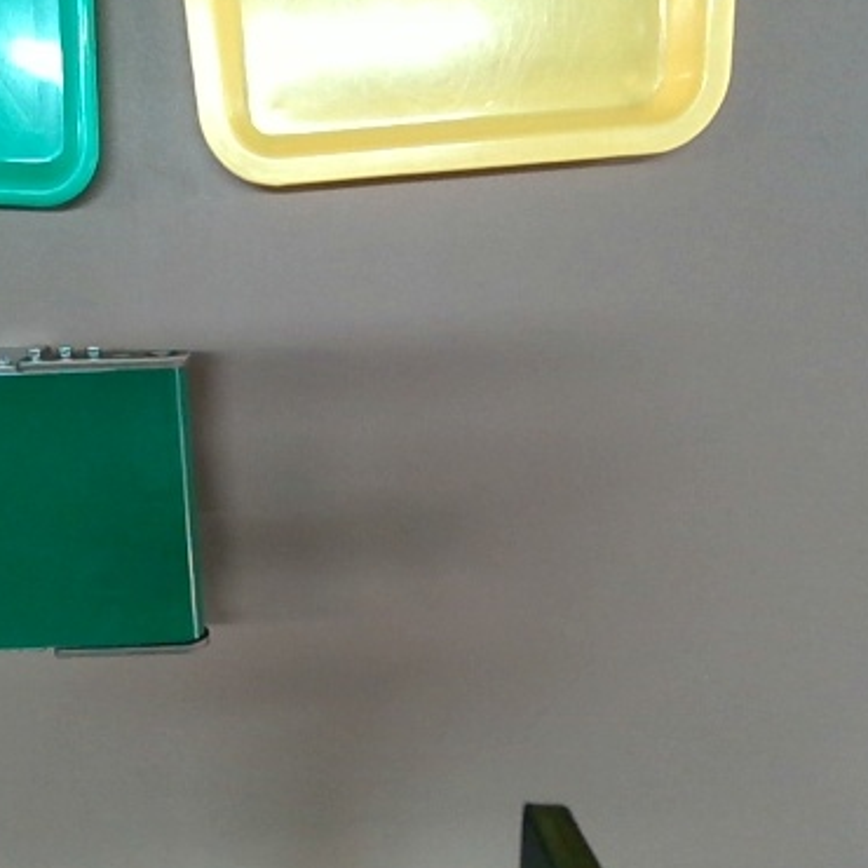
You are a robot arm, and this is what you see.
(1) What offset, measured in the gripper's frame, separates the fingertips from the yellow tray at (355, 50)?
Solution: Right: 3.1 cm, then up: 25.0 cm, then forward: 32.8 cm
